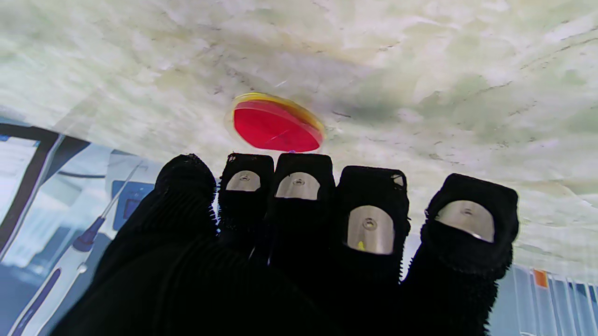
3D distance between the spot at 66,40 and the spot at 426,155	0.30 m
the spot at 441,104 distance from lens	0.15 m
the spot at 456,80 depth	0.13 m
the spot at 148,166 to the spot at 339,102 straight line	0.49 m
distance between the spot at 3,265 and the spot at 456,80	0.71 m
